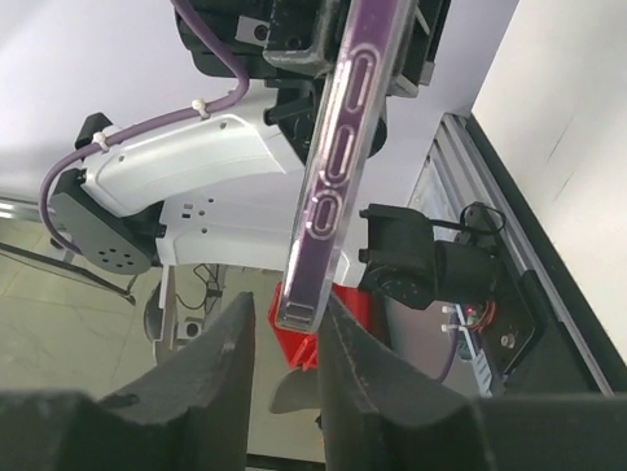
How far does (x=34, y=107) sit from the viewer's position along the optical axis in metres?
0.735

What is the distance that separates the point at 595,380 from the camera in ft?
1.203

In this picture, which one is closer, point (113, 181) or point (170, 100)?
point (113, 181)

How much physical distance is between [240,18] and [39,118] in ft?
2.033

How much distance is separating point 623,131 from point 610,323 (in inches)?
5.60

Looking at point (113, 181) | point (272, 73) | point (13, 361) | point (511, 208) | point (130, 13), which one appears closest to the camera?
point (272, 73)

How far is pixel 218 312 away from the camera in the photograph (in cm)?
92.3

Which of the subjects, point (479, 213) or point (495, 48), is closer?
point (479, 213)

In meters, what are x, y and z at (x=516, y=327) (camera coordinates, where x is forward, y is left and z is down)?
(0.460, -0.181, 0.083)

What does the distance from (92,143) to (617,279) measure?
406 millimetres

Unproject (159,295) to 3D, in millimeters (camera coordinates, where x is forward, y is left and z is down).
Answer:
(774, 239, 92)

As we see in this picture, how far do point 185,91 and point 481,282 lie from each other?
48.4 cm

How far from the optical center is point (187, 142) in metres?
0.348

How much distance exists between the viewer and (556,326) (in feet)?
1.376

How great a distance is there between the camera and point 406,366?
90 mm

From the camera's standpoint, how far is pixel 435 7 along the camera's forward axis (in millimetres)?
186

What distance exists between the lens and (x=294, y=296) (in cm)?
11.2

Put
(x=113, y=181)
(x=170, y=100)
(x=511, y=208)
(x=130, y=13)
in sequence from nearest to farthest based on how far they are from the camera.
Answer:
(x=113, y=181)
(x=511, y=208)
(x=130, y=13)
(x=170, y=100)

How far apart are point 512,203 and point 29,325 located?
3003 millimetres

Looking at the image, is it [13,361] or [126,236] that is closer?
[126,236]

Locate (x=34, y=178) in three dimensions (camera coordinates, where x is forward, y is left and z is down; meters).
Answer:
(0.813, 0.462, -0.095)

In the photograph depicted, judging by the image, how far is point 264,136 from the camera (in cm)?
32.9
